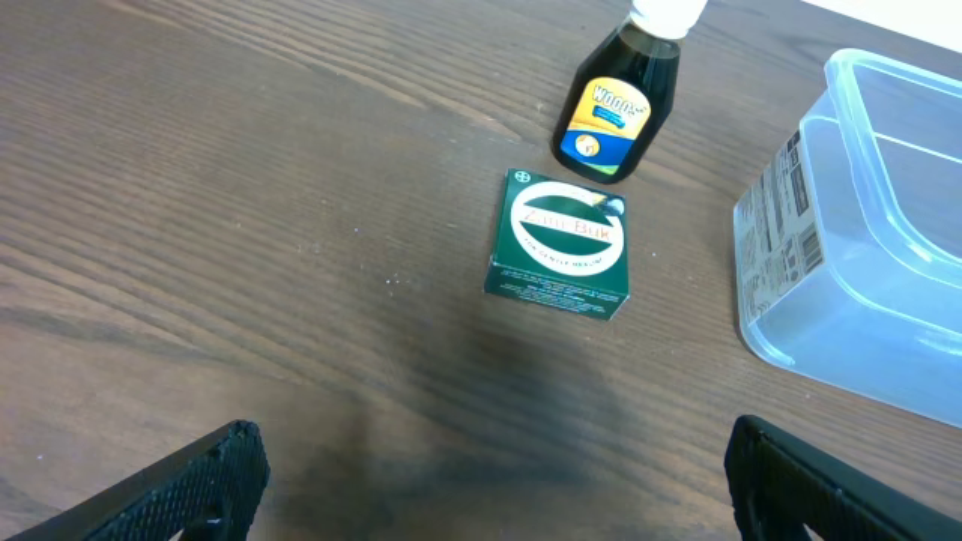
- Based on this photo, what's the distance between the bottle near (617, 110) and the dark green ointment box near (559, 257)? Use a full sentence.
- As the crow flies, the bottle near (617, 110) to the dark green ointment box near (559, 257) is 89 mm.
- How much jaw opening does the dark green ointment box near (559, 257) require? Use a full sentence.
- To grasp the dark green ointment box near (559, 257), the gripper must open about 62 mm.
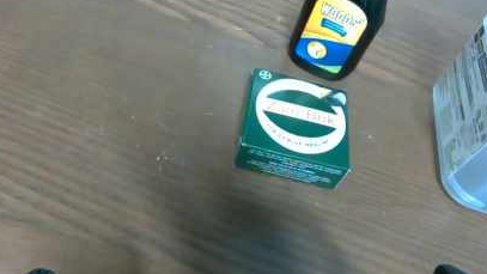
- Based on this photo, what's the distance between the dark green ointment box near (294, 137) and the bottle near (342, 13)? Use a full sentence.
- As the crow flies, the dark green ointment box near (294, 137) to the bottle near (342, 13) is 90 mm.
